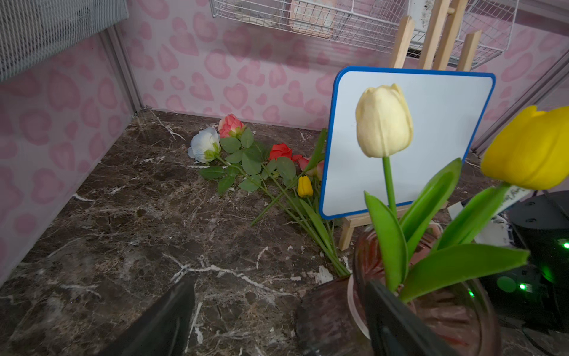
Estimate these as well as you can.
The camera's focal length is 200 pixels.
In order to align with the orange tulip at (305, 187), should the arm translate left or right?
right

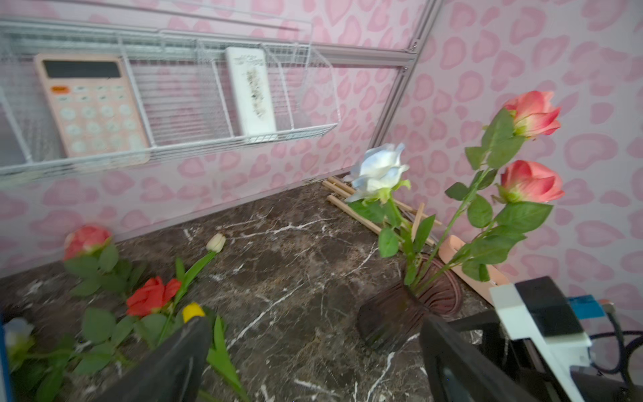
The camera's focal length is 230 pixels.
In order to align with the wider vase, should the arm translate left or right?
right

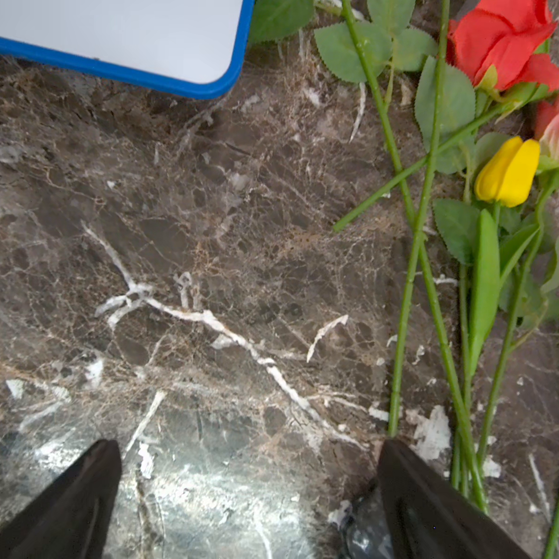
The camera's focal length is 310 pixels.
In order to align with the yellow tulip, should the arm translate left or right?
right

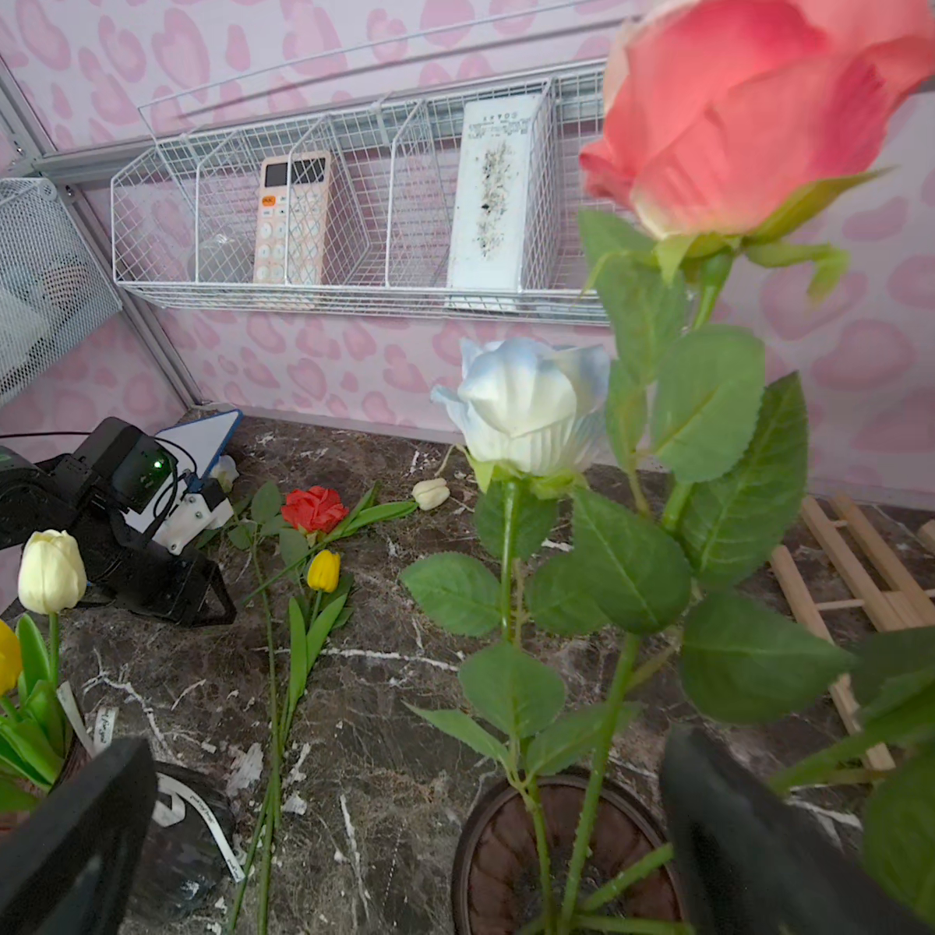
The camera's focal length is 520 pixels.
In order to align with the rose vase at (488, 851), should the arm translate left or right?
right

